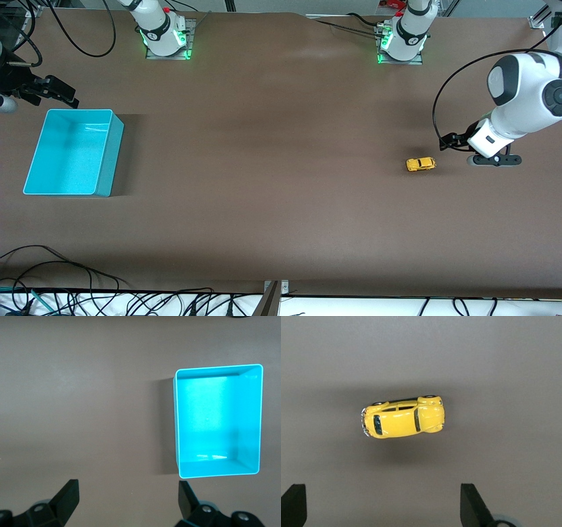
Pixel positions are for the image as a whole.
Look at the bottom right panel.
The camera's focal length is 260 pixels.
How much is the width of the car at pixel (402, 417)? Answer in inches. Around 1.8 in.
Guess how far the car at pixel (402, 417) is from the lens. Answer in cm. Around 32.5 cm.
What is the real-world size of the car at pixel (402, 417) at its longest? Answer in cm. Around 10.9 cm.
